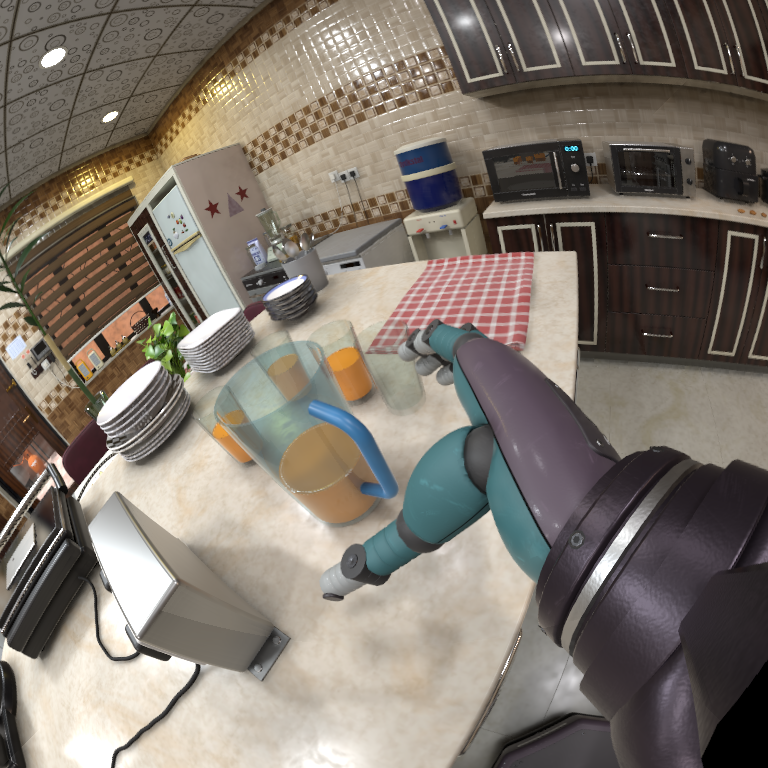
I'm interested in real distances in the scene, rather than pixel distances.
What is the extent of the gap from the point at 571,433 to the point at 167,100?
13.794ft

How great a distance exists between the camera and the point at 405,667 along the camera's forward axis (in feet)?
0.695

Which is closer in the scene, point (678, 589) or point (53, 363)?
point (678, 589)

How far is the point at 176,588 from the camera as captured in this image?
186 mm

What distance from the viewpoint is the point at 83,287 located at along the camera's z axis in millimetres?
2316

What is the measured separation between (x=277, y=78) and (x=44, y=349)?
3.188m

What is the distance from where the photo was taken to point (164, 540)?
28.6 centimetres

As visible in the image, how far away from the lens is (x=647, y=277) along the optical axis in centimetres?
116.6

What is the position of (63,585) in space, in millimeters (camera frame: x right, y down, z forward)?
(-571, 359, 315)

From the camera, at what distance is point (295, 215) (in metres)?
2.588

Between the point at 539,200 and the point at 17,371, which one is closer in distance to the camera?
the point at 539,200

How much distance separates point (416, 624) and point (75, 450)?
1.884 m

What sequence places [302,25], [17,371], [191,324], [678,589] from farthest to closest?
[191,324] > [17,371] > [302,25] > [678,589]

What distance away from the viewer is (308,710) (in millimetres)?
192

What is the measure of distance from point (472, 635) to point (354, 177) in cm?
255.3

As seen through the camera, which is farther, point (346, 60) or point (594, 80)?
point (346, 60)

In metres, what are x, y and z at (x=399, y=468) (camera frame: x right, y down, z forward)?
(0.019, 0.101, 0.390)

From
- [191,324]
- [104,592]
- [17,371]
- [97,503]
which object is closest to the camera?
[104,592]

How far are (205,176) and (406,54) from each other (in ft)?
5.797

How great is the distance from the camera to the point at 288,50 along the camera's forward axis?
1.475m

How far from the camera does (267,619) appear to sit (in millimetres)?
272

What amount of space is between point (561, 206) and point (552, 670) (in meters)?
1.783

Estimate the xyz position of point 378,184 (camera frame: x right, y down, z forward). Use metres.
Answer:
(-0.039, -1.420, 2.086)
